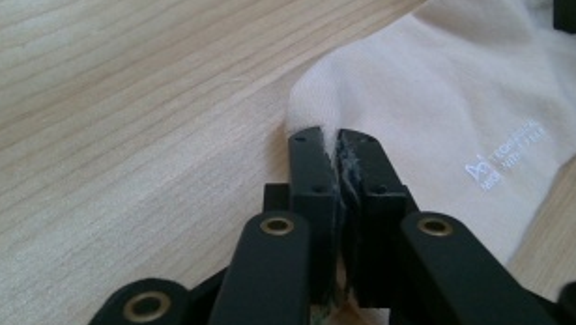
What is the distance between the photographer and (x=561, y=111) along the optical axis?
5.92 inches

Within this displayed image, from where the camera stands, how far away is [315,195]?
0.077m

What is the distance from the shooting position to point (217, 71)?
128mm

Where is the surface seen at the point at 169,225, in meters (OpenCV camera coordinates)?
(-0.030, 0.016, 0.104)

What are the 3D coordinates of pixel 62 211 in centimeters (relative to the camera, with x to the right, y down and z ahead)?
(-5.5, 1.2, 9.9)

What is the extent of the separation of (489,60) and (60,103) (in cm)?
14.6

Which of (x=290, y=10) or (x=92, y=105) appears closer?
(x=92, y=105)

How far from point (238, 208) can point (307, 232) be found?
0.044m

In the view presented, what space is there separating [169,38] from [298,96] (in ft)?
0.161

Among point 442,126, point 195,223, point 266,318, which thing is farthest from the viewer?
point 442,126

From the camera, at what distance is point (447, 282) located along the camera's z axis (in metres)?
0.057

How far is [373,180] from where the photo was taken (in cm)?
7.9

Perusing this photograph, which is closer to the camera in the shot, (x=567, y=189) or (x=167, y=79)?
(x=167, y=79)

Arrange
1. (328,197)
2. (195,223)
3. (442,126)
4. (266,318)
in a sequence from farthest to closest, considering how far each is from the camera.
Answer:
(442,126), (195,223), (328,197), (266,318)

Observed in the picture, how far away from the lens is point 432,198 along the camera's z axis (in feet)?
0.367

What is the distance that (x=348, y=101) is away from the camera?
0.393ft

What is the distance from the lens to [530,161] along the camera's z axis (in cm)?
14.1

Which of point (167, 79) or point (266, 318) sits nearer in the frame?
point (266, 318)

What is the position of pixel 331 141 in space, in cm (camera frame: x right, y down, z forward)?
(1.1, -0.6, 10.5)

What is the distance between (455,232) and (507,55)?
0.385 ft

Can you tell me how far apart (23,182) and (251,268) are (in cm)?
7.1

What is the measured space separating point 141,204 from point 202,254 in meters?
0.021

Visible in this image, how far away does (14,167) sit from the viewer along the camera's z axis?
3.93 inches
